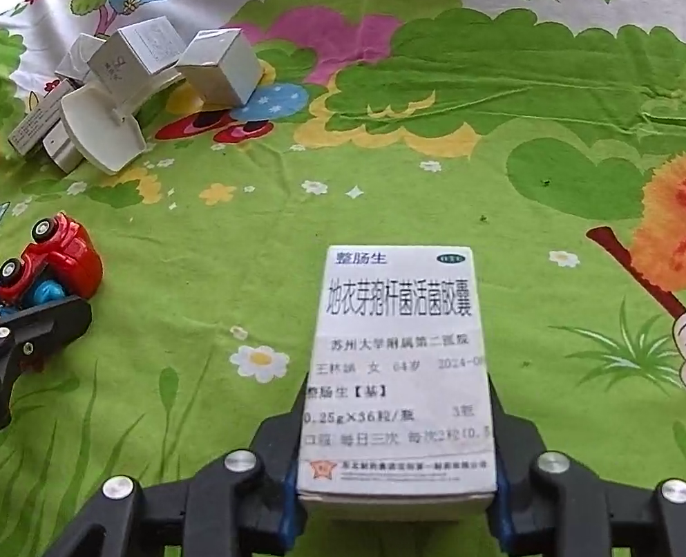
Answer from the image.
> So how far away from us is point (123, 200) in this picture? Roughly is fine. Use a full sentence.
Point (123, 200) is at a depth of 23 centimetres.
> Work out how far the medicine box seen at (400, 373) is from the camera's viewpoint. Roughly is fine. Use a full sentence.
The estimated depth of the medicine box seen at (400, 373) from the camera is 9 centimetres.
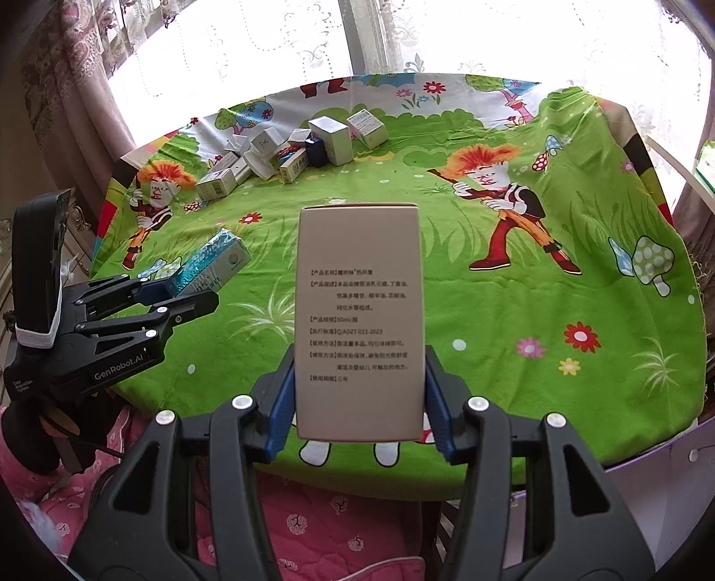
> So how far away from us is the tall beige carton seen at (360, 317) in this picture? Roughly is fine. Use a full sentence.
The tall beige carton seen at (360, 317) is at a depth of 10 centimetres.
> Work out how far point (296, 441) is from the camera's viewpoint. Roughly is fine. Use a full sentence.
The estimated depth of point (296, 441) from the camera is 16 centimetres.
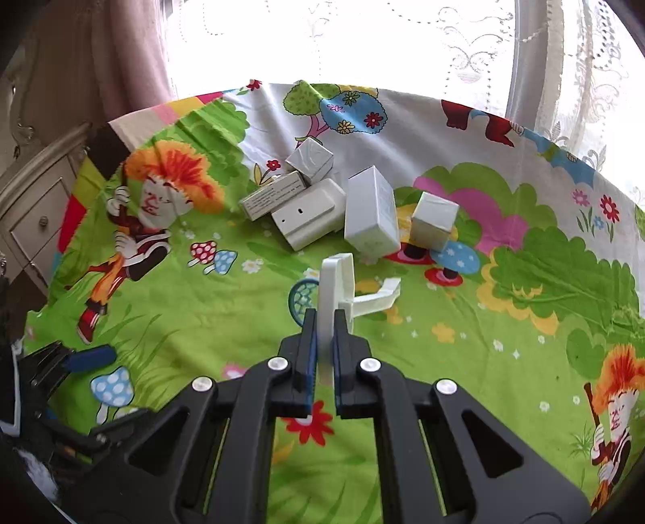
> So how far away from us is the flat rounded case seen at (308, 213) in this picture? Roughly is fine. Use a full sentence.
The flat rounded case seen at (308, 213) is at a depth of 26 centimetres.
> Work out how far the small cube seen at (433, 219) is from the camera's viewpoint. Roughly is fine. Use a full sentence.
The estimated depth of the small cube seen at (433, 219) from the camera is 21 centimetres.
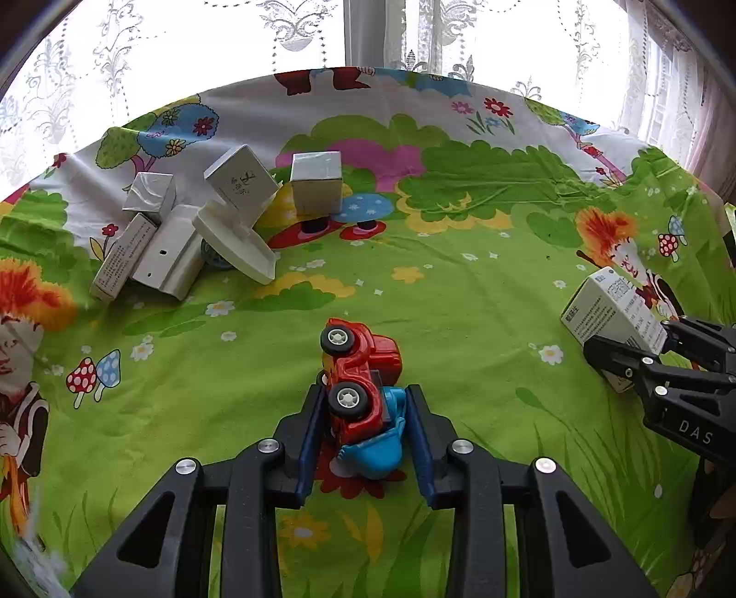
> So how far away from us is the toy car seen at (359, 382) in this picture? Roughly is fine. Use a full sentence.
The toy car seen at (359, 382) is at a depth of 10 centimetres.
> Work out how far the soft cartoon bedsheet seen at (460, 295) is from the camera's viewpoint. Roughly is fine. Use a full sentence.
The estimated depth of the soft cartoon bedsheet seen at (460, 295) from the camera is 17 centimetres.
